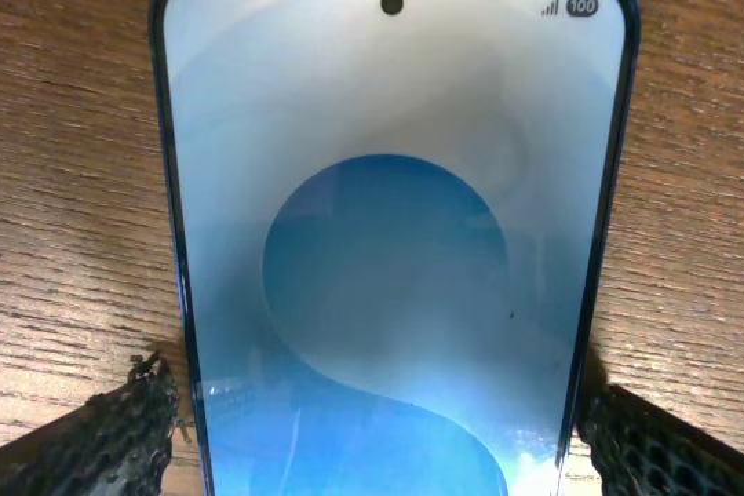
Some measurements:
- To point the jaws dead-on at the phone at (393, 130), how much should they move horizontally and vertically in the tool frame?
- right: 0.1cm, then up: 5.7cm
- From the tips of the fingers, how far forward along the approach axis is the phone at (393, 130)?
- 0.8cm
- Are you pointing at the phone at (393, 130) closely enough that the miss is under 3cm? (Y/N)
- N
